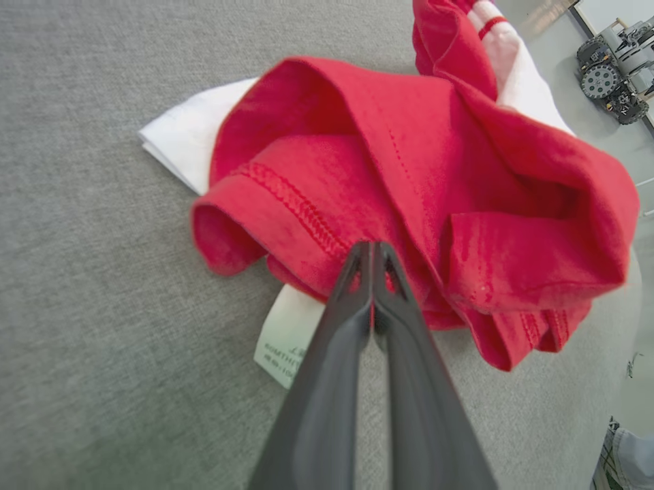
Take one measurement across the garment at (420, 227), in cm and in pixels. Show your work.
True size ~ 13.3 cm
Edge pixels: (335, 60), (492, 366)
Size in pixels = sqrt((492 - 335)**2 + (366 - 60)**2) = 344 px
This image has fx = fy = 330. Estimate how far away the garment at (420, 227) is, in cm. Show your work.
Distance from the camera = focal length * true size / size in pixels = 330 * 13.3 / 344 = 12.8 cm
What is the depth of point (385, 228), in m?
0.113
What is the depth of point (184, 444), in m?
0.095
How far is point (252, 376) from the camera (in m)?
0.112
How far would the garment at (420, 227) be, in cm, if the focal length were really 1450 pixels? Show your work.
Distance from the camera = focal length * true size / size in pixels = 1450 * 13.3 / 344 = 56.1 cm
